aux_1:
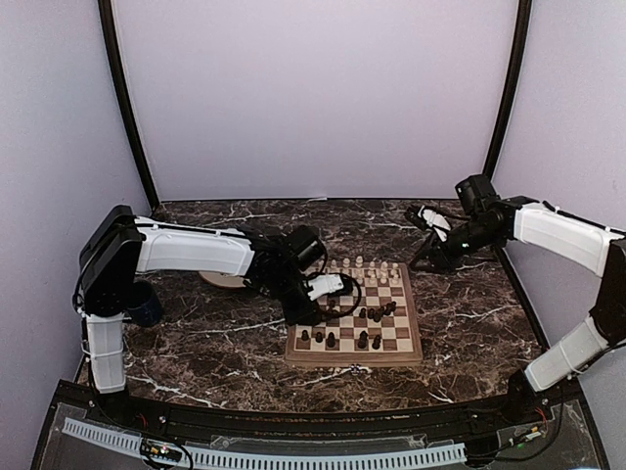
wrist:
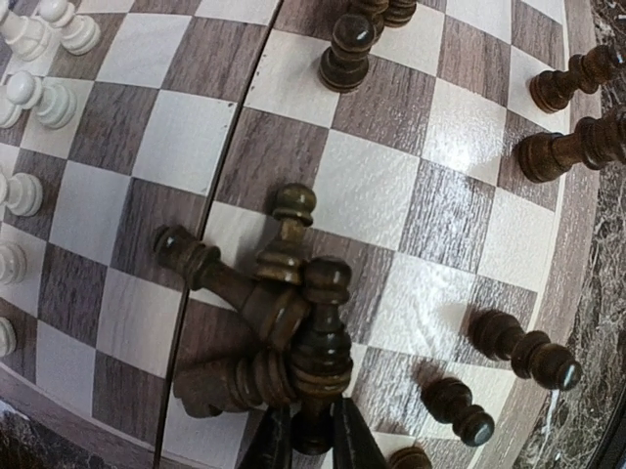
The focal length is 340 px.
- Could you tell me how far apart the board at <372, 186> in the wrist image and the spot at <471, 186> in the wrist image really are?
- My estimate is 0.034 metres.
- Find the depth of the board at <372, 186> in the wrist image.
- About 0.099 metres from the camera.
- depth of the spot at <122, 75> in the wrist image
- Around 0.097 metres.
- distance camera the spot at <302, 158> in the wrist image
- 0.099 metres.
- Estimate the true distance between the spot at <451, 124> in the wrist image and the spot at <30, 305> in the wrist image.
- About 0.167 metres.
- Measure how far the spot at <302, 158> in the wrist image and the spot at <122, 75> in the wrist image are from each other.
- About 0.072 metres.
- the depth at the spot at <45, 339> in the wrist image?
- It's roughly 0.097 metres from the lens.
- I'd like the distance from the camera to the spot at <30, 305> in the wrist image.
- About 0.097 metres.
